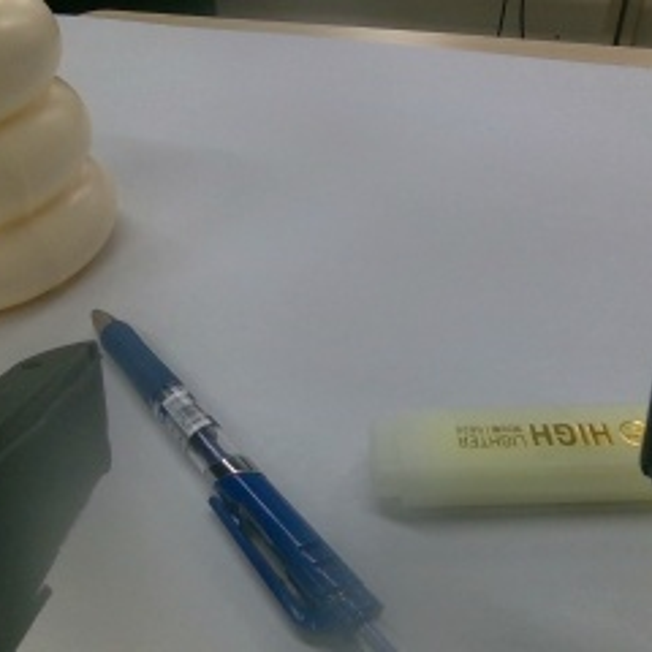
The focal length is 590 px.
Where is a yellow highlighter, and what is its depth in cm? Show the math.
Pixel: (514, 457)
Opposite edges: (515, 411), (518, 503)
Apparent size = sqrt((518 - 515)^2 + (503 - 411)^2) = 92 px
True size ≈ 2.2 cm
Distance = focal length * true size / apparent size = 590 * 2.2 / 92 = 14.1 cm
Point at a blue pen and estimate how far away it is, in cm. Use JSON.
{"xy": [237, 484], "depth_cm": 14.3}
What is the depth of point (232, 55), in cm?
42.3
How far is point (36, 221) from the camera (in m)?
0.207
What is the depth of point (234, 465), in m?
0.146
